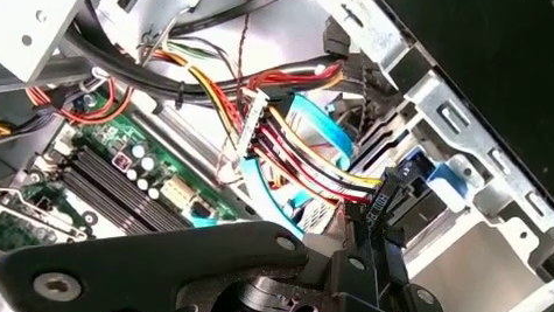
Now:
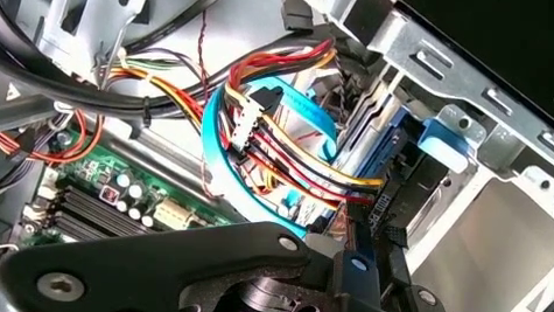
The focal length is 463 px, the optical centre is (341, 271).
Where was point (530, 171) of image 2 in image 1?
[513, 221]
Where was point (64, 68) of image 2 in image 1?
[110, 38]
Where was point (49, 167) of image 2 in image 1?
[69, 124]
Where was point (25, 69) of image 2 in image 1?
[80, 35]
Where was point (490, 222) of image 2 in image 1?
[468, 256]
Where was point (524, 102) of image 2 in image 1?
[520, 166]
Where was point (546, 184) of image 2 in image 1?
[524, 235]
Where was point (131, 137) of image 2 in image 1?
[153, 112]
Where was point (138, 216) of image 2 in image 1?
[145, 187]
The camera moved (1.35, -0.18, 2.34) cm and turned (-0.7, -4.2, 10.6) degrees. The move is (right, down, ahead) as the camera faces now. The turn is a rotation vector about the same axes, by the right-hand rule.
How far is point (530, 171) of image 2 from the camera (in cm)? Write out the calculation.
Same point in image 1: (513, 221)
Lens distortion: small
Without the rotation = (513, 221) rotated by (0.7, 4.2, -10.6) degrees = (540, 179)
Shift in x = 540 − 530 = 10 px
Pixels from centre = 540 − 341 = 199 px
Depth = (focal length × move right − pixels from centre × move ahead) ÷ shift = (463 × 1.35 − 199 × 2.34) ÷ 10 = (625.05 − 465.66) ÷ 10 = 159.39 ÷ 10 = 15.9 cm
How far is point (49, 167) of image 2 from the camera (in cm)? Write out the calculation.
Same point in image 1: (69, 124)
Lens distortion: small
Without the rotation = (69, 124) rotated by (0.7, 4.2, -10.6) degrees = (90, 172)
Shift in x = 90 − 49 = 41 px
Pixels from centre = 90 − 341 = -251 px
Depth = (focal length × move right − pixels from centre × move ahead) ÷ shift = (463 × 1.35 − (-251) × 2.34) ÷ 41 = (625.05 − (-587.34)) ÷ 41 = 1212.39 ÷ 41 = 29.6 cm
